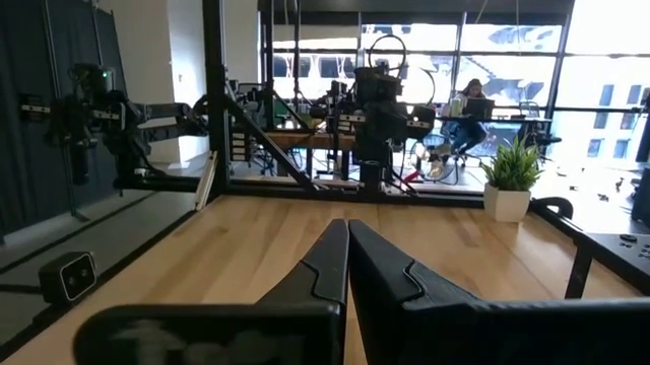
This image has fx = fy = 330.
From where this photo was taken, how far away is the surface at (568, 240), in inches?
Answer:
Roughly 23.3 in from the viewpoint.
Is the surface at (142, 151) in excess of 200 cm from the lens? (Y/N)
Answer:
N
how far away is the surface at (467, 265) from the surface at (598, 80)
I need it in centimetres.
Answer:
About 504.8 cm apart.
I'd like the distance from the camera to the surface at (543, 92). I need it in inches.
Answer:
Maybe 167.5 in.
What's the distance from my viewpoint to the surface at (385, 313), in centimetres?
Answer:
The camera is 6.9 cm from the surface at (385, 313).
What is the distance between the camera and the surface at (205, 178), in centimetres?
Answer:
Somewhere near 74.1 cm.
